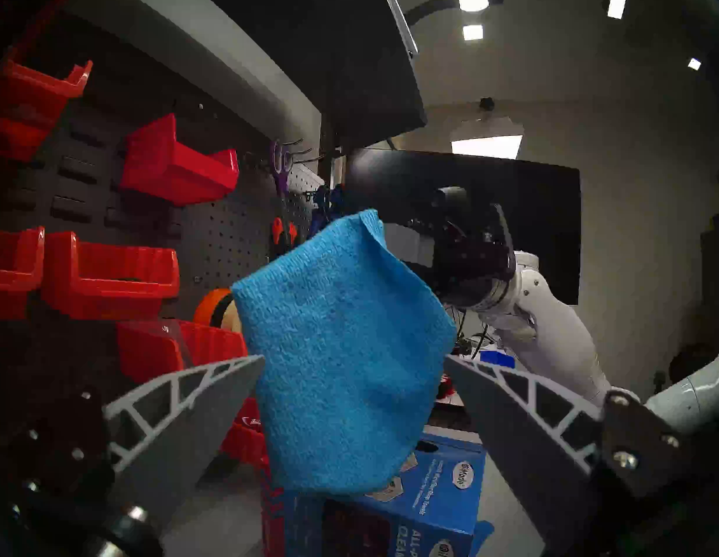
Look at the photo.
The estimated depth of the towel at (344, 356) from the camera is 0.154 meters.
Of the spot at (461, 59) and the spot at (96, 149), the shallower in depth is the spot at (96, 149).
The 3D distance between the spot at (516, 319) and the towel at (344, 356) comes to 0.311 meters.
